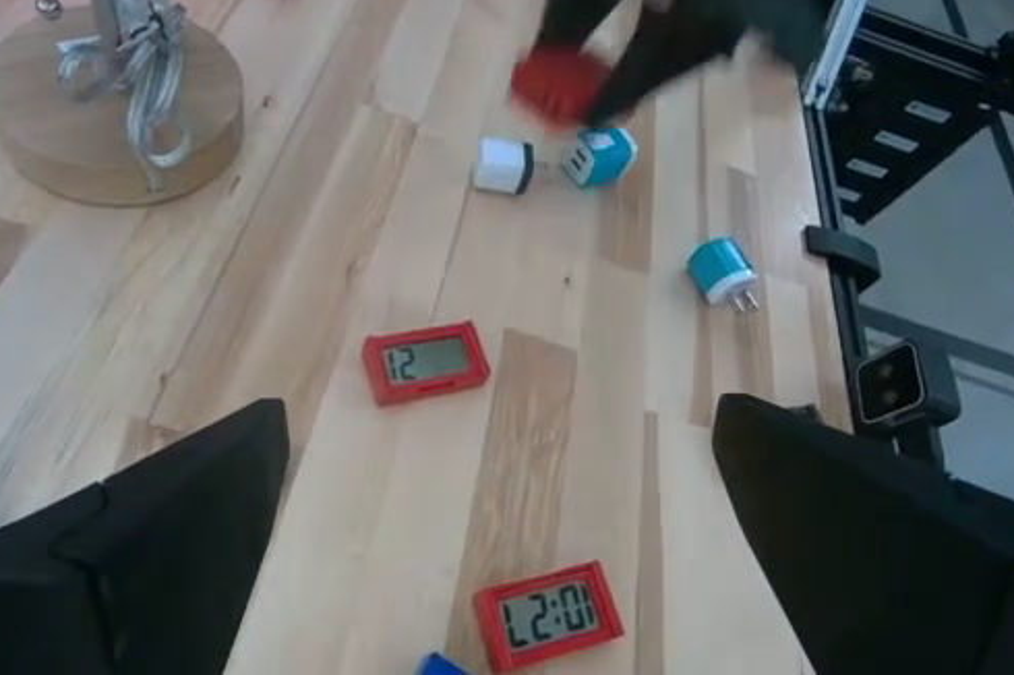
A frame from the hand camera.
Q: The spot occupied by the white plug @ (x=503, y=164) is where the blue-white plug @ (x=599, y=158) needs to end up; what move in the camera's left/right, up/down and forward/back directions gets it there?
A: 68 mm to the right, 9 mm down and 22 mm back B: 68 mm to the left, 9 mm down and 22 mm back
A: B
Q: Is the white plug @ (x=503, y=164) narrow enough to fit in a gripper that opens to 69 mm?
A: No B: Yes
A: B
